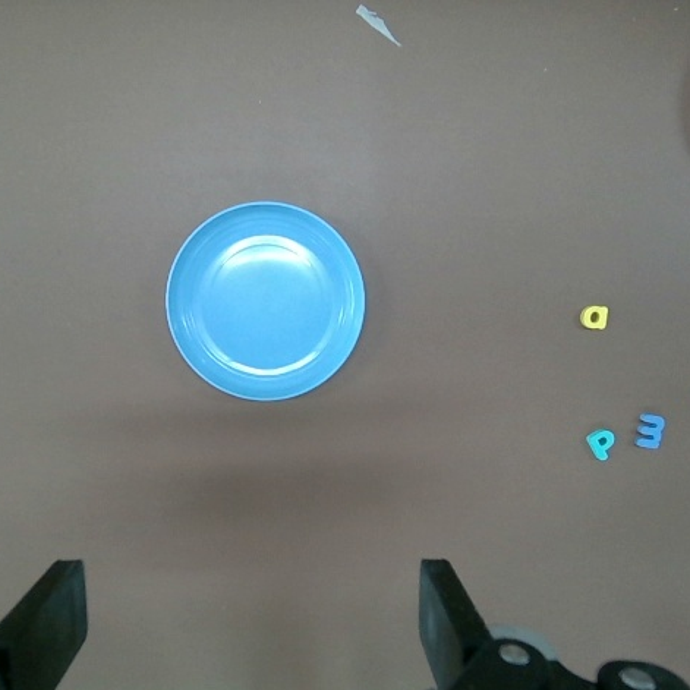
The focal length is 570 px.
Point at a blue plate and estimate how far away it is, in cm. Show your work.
Location: (264, 296)
Edges: (166, 301), (364, 301)
Size in pixels = 364 - 166 = 198 px
Physical size ≈ 19.6 cm
Depth = focal length × physical size / size in pixels = 570 × 19.6 / 198 = 56.4 cm
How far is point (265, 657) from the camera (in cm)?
64.6
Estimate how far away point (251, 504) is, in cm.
61.8
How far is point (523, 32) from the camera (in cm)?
55.3
